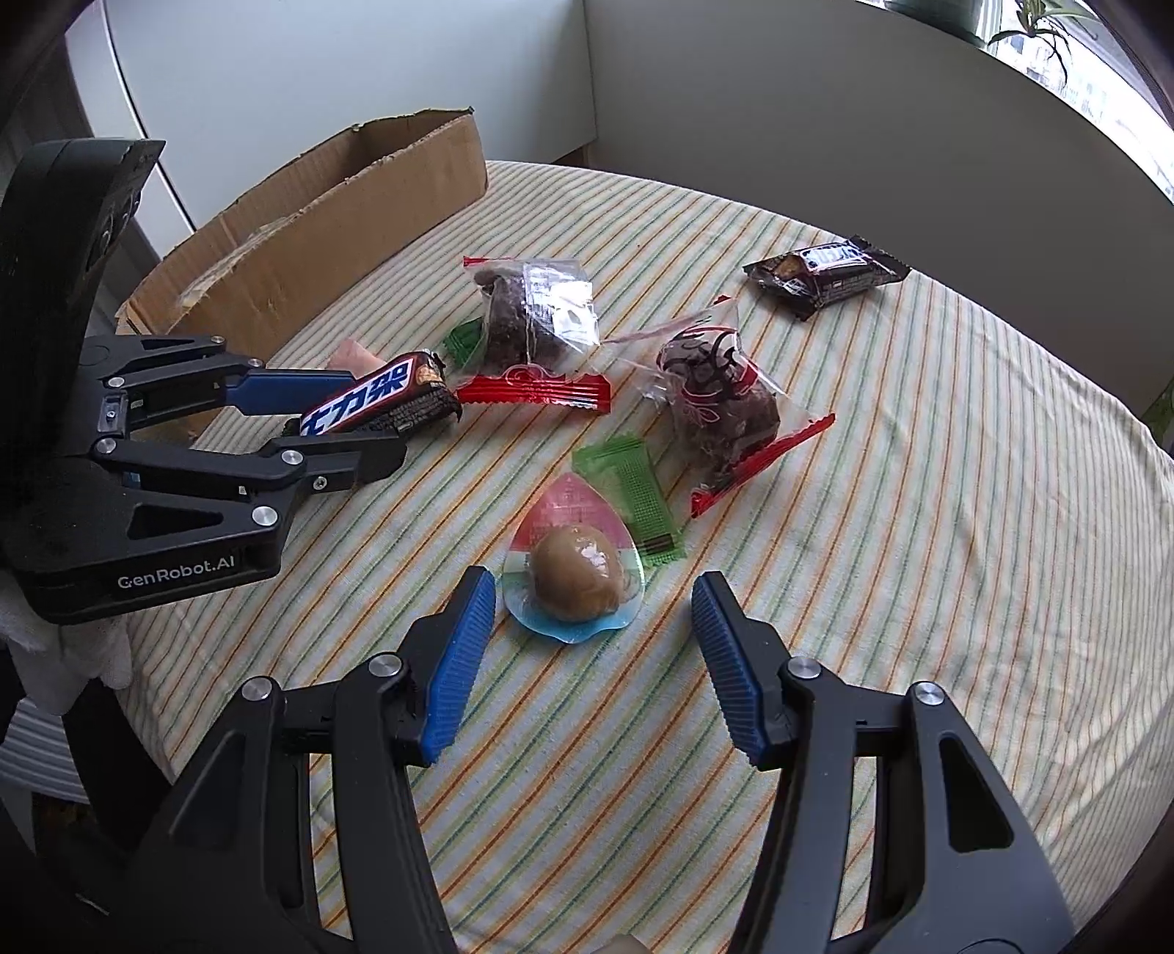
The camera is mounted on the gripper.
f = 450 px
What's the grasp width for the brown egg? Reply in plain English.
Close to 2.5 centimetres.

